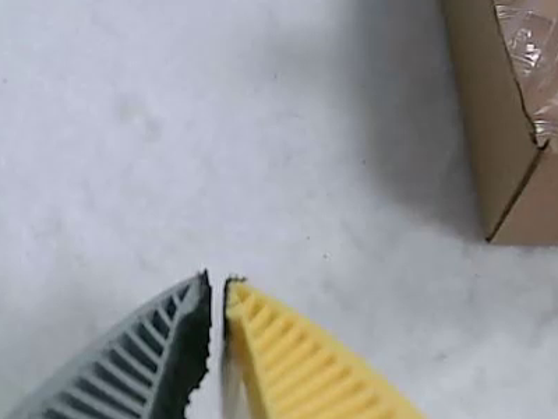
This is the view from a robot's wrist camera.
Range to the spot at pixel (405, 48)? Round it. Approx. 24 centimeters.
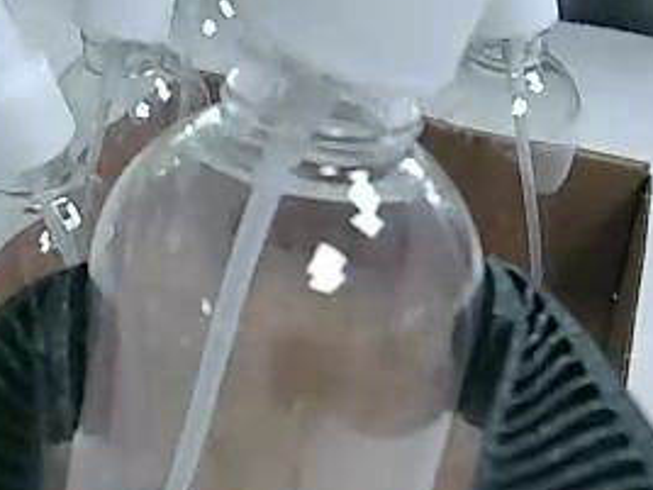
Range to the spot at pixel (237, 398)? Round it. Approx. 11 centimeters.
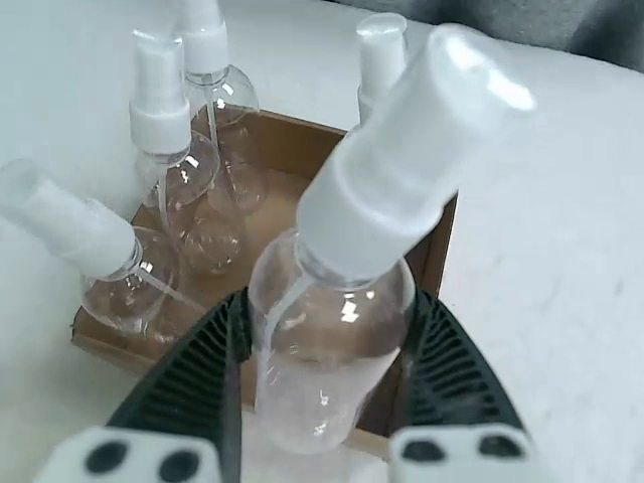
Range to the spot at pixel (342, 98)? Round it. Approx. 33 centimeters.
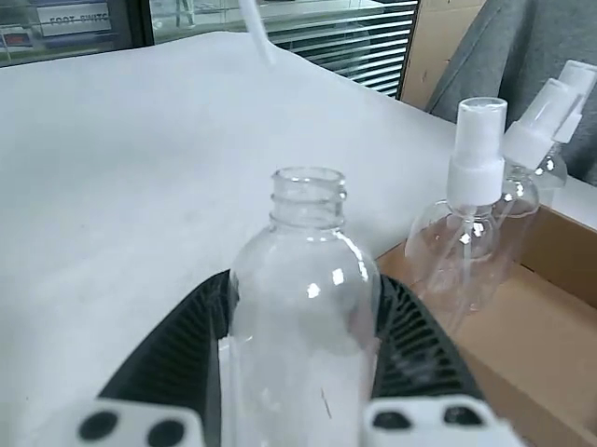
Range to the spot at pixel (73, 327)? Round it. Approx. 24 centimeters.
